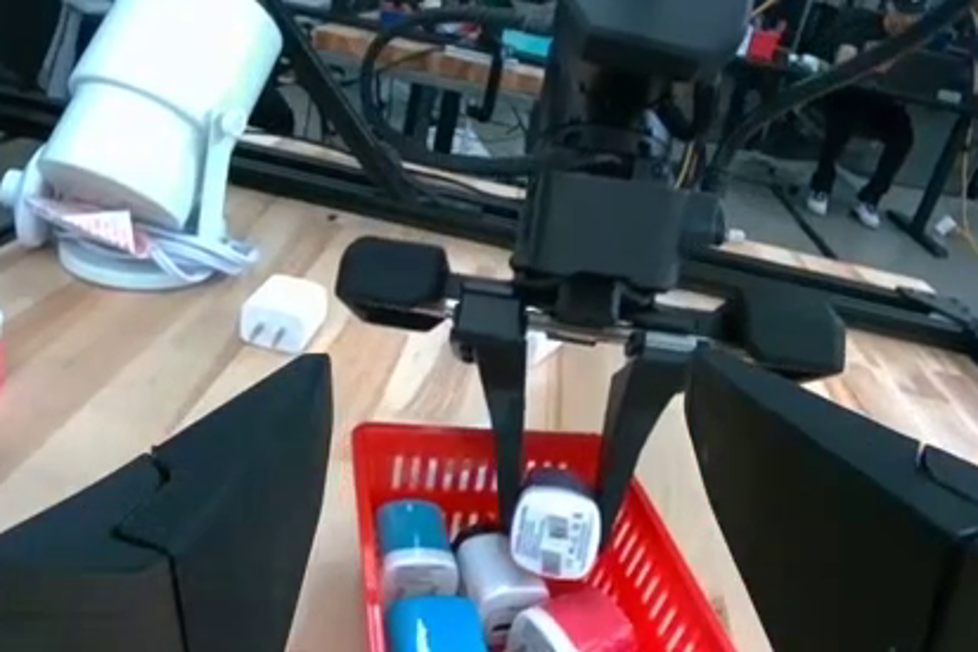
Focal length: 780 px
Query: Out of reach or not: with a 0.1 m straight-line reach from the fingertips, is the red basket at (420, 461) out of reach?
Result: yes
Query: On the screen, which way vertically is the white plug block at (282, 314) from the red basket at (420, 461)? Up or down?
Result: up
Query: Would going 0.7 m forward leave the gripper's fingertips short of the white plug block at (282, 314)?
Result: no
Query: To place the white plug block at (282, 314) at the horizontal centre of the image, should we move it left or right?
Result: right
